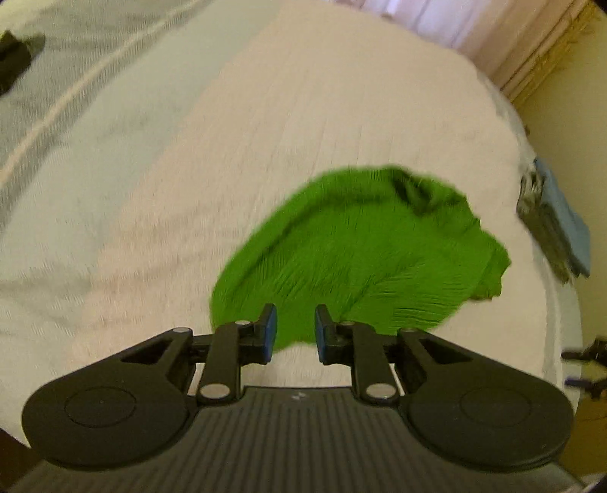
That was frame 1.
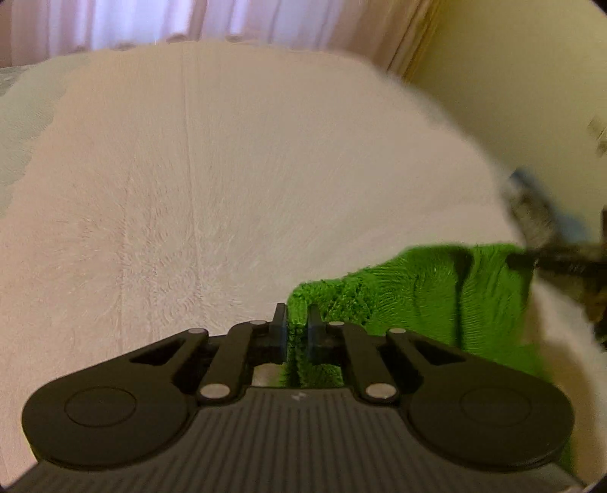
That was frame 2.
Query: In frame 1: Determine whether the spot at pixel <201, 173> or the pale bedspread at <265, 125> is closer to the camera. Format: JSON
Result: {"value": "spot at pixel <201, 173>"}
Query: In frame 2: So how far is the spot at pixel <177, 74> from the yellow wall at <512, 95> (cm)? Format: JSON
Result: {"value_cm": 167.0}
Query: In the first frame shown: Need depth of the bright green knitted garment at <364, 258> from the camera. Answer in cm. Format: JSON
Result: {"value_cm": 38.5}
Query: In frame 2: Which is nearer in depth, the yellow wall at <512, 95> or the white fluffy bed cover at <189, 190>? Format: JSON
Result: {"value": "white fluffy bed cover"}
